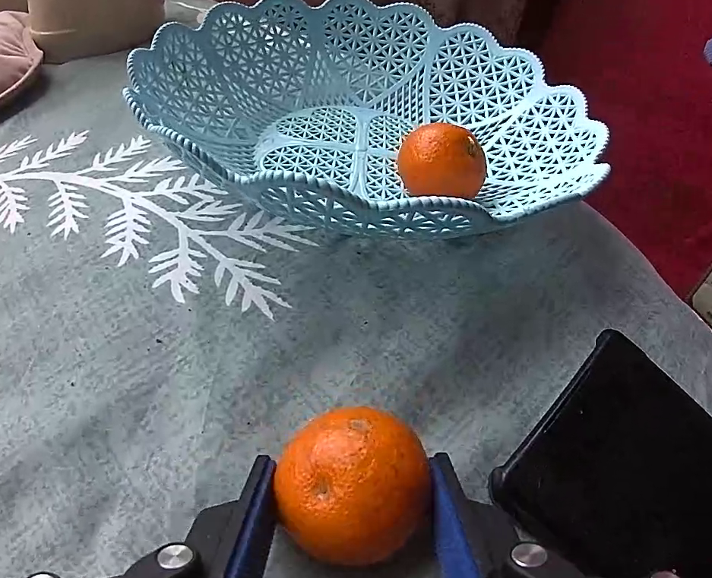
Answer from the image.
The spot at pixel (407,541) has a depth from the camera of 11 cm.
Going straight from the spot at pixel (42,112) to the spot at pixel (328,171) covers 19 cm.
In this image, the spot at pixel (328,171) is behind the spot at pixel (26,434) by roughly 10 cm.
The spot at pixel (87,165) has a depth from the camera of 20 cm.
